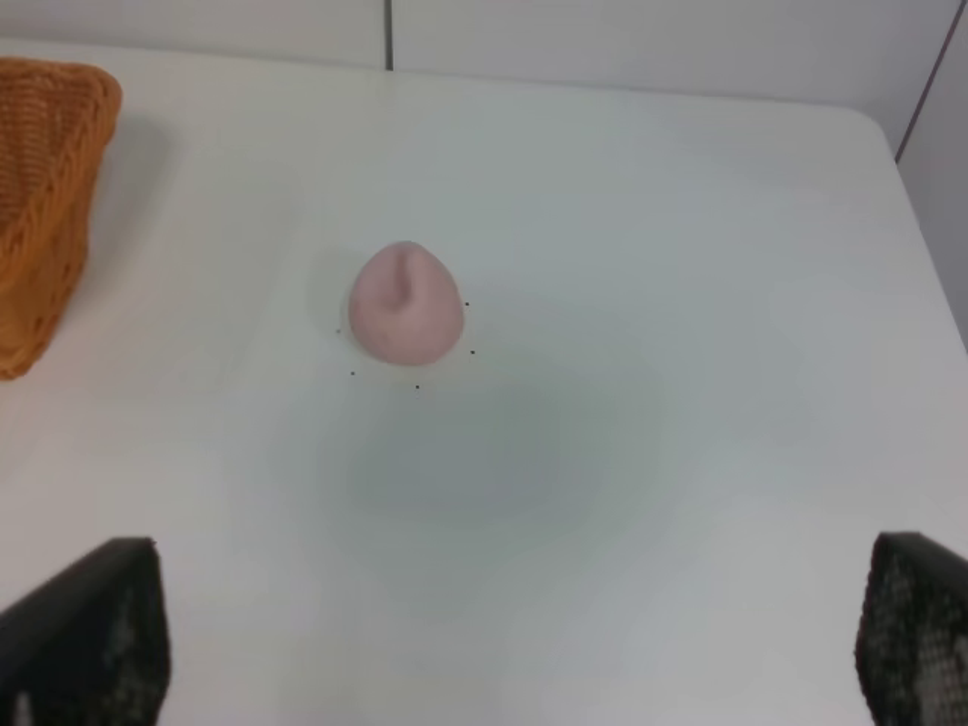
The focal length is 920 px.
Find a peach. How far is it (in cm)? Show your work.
Position in the image: (406, 303)
Opposite edges: (363, 266), (447, 350)
Span in pixels = √((447 - 363)² + (350 - 266)²) = 119 px
Real span ≈ 6.6 cm
Depth = focal length × real span / span in pixels = 920 × 6.6 / 119 = 51.0 cm
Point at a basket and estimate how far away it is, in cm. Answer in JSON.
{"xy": [46, 198], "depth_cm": 44.9}
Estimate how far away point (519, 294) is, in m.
0.55
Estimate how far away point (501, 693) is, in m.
0.39
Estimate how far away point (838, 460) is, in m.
0.47
